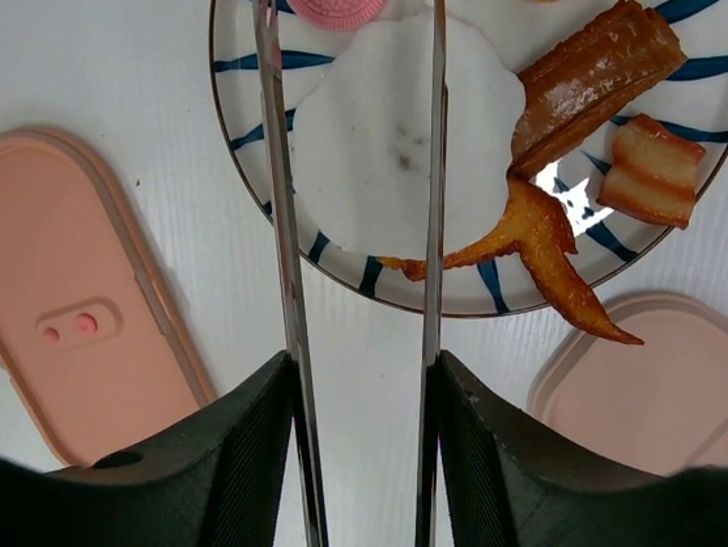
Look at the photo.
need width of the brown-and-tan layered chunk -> I'd estimate 30 mm.
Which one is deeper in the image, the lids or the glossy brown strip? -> The lids, it's more distant.
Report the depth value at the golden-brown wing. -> Maybe 196 mm.
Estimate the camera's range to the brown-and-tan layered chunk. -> 191 mm, roughly.
